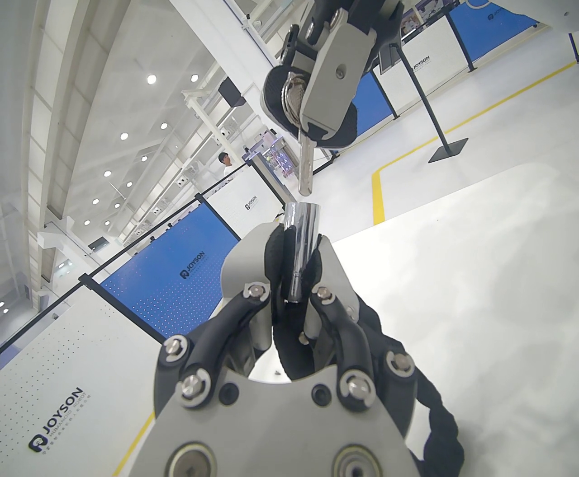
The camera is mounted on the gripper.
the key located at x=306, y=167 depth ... 113 mm
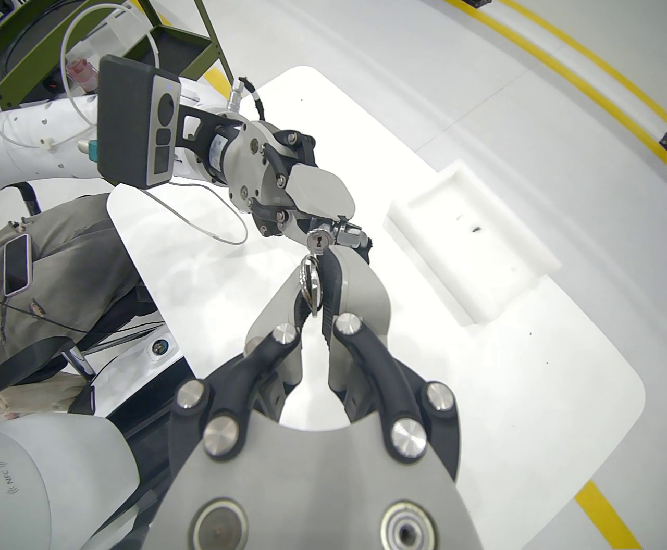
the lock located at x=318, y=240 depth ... 166 mm
